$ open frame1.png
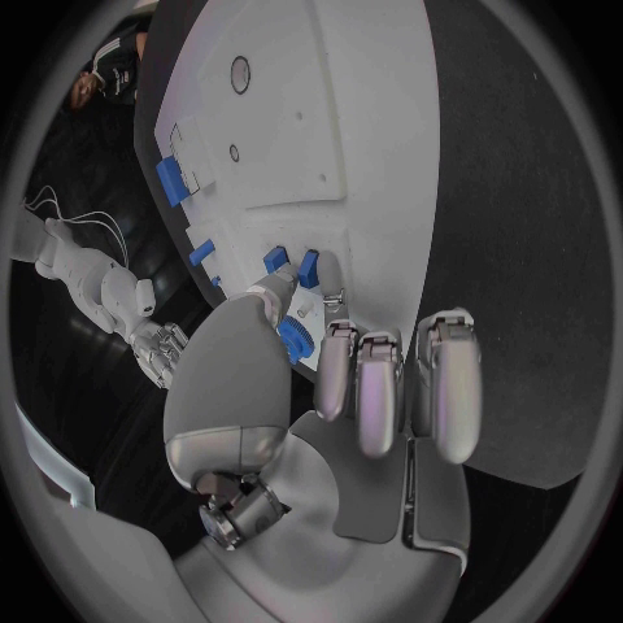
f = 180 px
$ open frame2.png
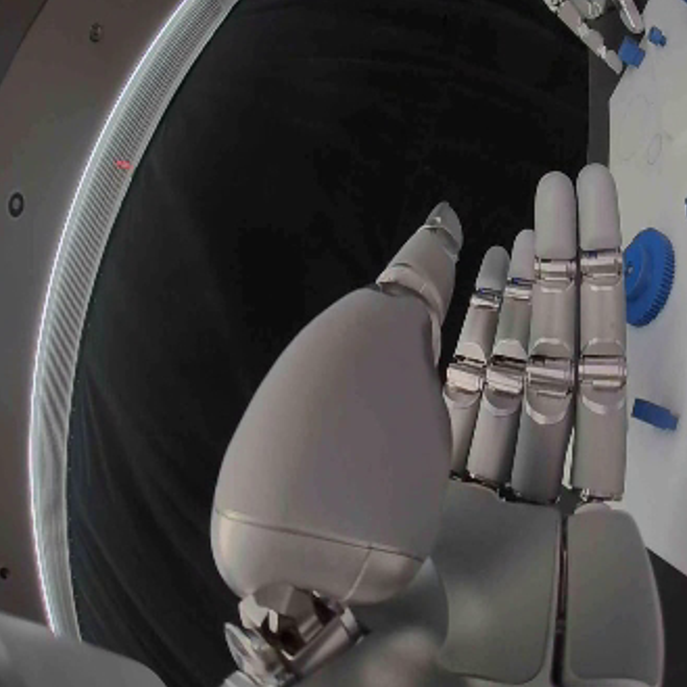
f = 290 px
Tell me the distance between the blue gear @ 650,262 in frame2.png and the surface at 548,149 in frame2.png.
about 607 mm

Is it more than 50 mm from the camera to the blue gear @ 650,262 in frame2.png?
yes

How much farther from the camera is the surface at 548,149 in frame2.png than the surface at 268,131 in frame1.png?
428 mm

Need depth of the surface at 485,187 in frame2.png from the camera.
about 562 mm

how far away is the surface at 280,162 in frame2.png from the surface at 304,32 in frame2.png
about 485 mm

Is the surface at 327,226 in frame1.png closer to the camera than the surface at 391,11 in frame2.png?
yes

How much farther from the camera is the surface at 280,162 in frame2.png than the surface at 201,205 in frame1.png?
516 mm

